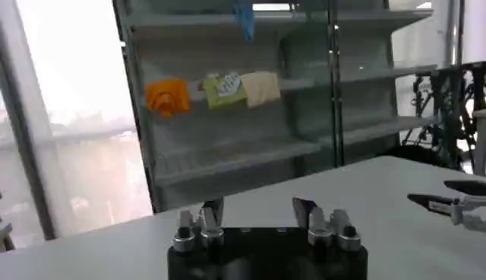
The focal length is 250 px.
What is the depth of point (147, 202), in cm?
171.5
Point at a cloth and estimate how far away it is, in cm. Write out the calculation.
Pixel: (168, 99)
Edges: (147, 102), (188, 93)
Span in the image = sqrt((188 - 147)^2 + (102 - 93)^2) = 42 px
Physical span: about 18.6 cm
Depth = focal length * physical span / span in the image = 250 * 18.6 / 42 = 110.7 cm
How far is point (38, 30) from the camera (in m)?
1.43
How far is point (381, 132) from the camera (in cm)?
158.6
